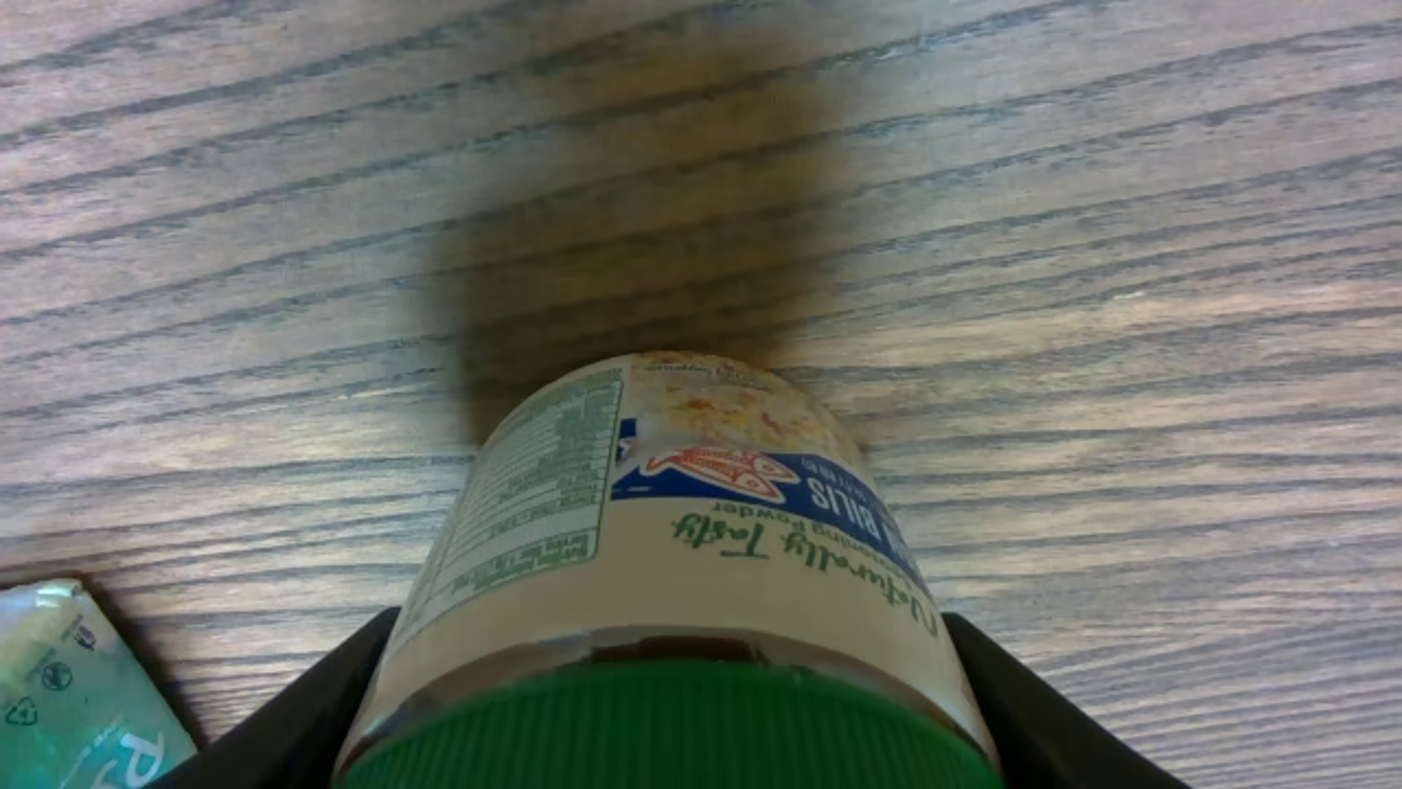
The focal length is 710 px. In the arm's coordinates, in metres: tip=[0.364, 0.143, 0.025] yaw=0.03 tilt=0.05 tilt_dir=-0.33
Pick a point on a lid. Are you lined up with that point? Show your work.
Lid: pixel (680, 724)
Spot straight below the gripper: (686, 516)
Gap right in the picture ≈ -0.002 m
Gap up in the picture ≈ 0.027 m (as if seen from straight overhead; perspective puts the point's pixel below the landing spot)
Picture right, in the arm's axes = (cos(yaw), sin(yaw)) = (cos(0.03), sin(0.03)) = (1.000, 0.030)
Picture up, in the arm's axes = (-sin(yaw), cos(yaw)) = (-0.030, 1.000)
Move = gap right × picture right + gap up × picture up = -0.002 × (1.000, 0.030) + 0.027 × (-0.030, 1.000) = (-0.003, 0.027) m
Target = tip + move = (0.364, 0.143) + (-0.003, 0.027) = (0.361, 0.170) m
Length of the move = √((-0.003)² + 0.027²) = 0.027 m
Lined up (within 0.02 m)? 0.027 ≥ 0.02, so no
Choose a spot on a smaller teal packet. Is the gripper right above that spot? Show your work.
Smaller teal packet: pixel (95, 735)
Spot straight below the gripper: (686, 516)
Gap right in the picture ≈ -0.099 m
Gap up in the picture ≈ -0.031 m
Picture right, in the arm's axes = (cos(yaw), sin(yaw)) = (cos(0.03), sin(0.03)) = (1.000, 0.030)
Picture up, in the arm's axes = (-sin(yaw), cos(yaw)) = (-0.030, 1.000)
Move = gap right × picture right + gap up × picture up = -0.099 × (1.000, 0.030) + (-0.031) × (-0.030, 1.000) = (-0.098, -0.034) m
Target = tip + move = (0.364, 0.143) + (-0.098, -0.034) = (0.266, 0.109) m
Length of the move = √((-0.098)² + (-0.034)²) = 0.104 m
Lined up (within 0.02 m)? 0.104 ≥ 0.02, so no
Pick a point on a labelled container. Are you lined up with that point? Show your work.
Labelled container: pixel (669, 627)
Spot straight below the gripper: (686, 516)
Gap right in the picture ≈ -0.003 m
Gap up in the picture ≈ 0.029 m (as if seen from straight overhead; perspective puts the point's pixel below the landing spot)
Picture right, in the arm's axes = (cos(yaw), sin(yaw)) = (cos(0.03), sin(0.03)) = (1.000, 0.030)
Picture up, in the arm's axes = (-sin(yaw), cos(yaw)) = (-0.030, 1.000)
Move = gap right × picture right + gap up × picture up = -0.003 × (1.000, 0.030) + 0.029 × (-0.030, 1.000) = (-0.004, 0.029) m
Target = tip + move = (0.364, 0.143) + (-0.004, 0.029) = (0.360, 0.172) m
Length of the move = √((-0.004)² + 0.029²) = 0.029 m
Lined up (within 0.02 m)? 0.029 ≥ 0.02, so no
